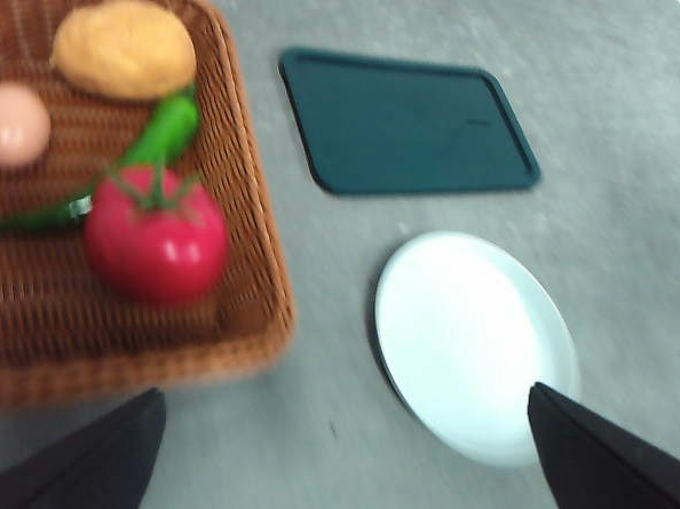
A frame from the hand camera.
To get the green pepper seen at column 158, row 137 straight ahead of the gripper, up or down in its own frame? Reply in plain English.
In gripper coordinates, the vertical direction toward the green pepper seen at column 158, row 137 is up.

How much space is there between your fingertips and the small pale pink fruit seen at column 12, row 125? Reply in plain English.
Measured from the fingertips, the small pale pink fruit seen at column 12, row 125 is 0.298 m away.

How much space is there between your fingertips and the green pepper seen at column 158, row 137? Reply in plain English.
Measured from the fingertips, the green pepper seen at column 158, row 137 is 0.289 m away.

